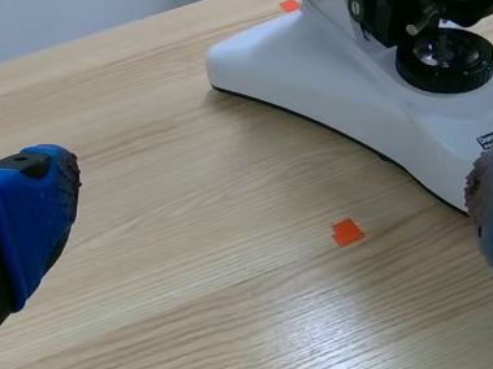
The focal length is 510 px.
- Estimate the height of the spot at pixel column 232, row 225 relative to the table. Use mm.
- Measured up from the table, the spot at pixel column 232, row 225 is at 0 mm.
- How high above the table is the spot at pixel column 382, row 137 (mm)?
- Measured up from the table, the spot at pixel column 382, row 137 is at 33 mm.
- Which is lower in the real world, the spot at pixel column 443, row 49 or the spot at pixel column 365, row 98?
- Of the spot at pixel column 443, row 49 and the spot at pixel column 365, row 98, the spot at pixel column 365, row 98 is lower.
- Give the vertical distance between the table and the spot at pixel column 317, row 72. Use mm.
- The spot at pixel column 317, row 72 is 56 mm above the table.
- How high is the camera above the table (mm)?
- The lens's height over the table is 291 mm.
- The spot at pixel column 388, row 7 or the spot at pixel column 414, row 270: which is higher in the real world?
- Of the spot at pixel column 388, row 7 and the spot at pixel column 414, row 270, the spot at pixel column 388, row 7 is higher.
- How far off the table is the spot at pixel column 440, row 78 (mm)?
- Measured up from the table, the spot at pixel column 440, row 78 is at 82 mm.
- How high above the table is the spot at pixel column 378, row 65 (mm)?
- The spot at pixel column 378, row 65 is 73 mm above the table.
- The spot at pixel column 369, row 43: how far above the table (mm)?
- Measured up from the table, the spot at pixel column 369, row 43 is at 77 mm.
